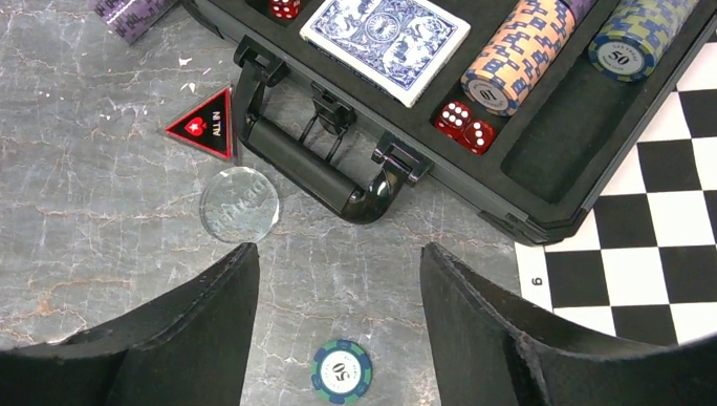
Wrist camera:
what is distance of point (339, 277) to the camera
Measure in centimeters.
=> Depth: 31.5cm.
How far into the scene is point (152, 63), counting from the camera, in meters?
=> Around 0.365m.
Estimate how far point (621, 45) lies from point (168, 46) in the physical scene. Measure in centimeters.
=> It's about 33.1cm.
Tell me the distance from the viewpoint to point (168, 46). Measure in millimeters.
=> Depth: 368mm.
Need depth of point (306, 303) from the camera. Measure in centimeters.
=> Around 31.2cm.
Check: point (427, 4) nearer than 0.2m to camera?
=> No.
